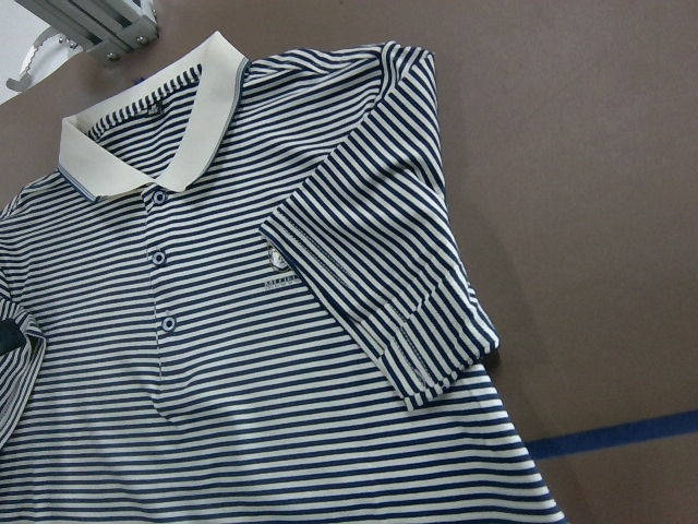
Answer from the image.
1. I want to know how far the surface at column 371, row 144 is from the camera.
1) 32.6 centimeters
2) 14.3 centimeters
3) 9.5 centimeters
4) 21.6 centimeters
1) 32.6 centimeters
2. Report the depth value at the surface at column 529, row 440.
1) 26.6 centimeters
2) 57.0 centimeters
1) 26.6 centimeters
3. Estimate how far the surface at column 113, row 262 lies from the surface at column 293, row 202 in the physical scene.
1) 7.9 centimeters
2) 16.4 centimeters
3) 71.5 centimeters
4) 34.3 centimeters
2) 16.4 centimeters
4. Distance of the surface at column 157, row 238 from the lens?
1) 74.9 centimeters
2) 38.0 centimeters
2) 38.0 centimeters
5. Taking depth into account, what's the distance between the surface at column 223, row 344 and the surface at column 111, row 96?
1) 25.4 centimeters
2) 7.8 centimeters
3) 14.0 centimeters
1) 25.4 centimeters
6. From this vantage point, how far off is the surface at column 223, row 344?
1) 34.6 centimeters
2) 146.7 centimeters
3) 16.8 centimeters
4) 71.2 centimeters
1) 34.6 centimeters
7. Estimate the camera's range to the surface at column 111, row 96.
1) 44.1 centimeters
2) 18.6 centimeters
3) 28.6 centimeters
1) 44.1 centimeters
